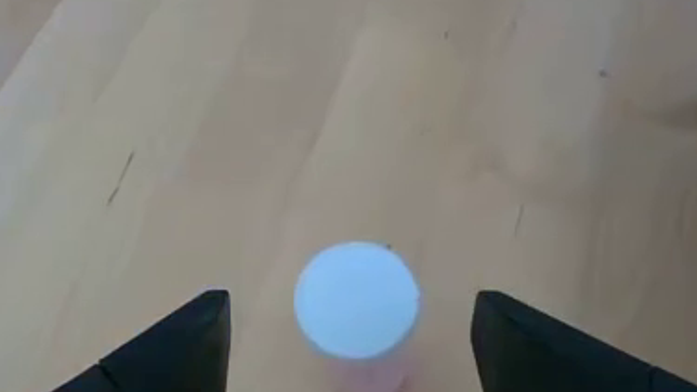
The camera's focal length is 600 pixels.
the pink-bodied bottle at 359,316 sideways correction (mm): right 3
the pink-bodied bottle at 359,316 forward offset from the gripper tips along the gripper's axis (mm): 16
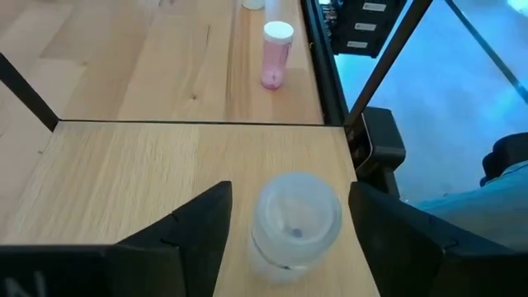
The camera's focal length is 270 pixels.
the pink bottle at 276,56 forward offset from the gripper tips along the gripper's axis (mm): 166
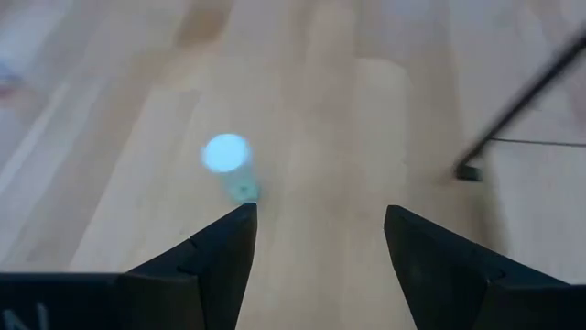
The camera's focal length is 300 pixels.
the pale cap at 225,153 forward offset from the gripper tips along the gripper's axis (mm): 72
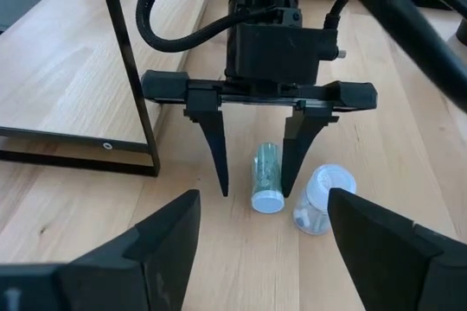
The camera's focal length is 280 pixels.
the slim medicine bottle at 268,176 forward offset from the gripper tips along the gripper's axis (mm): 122
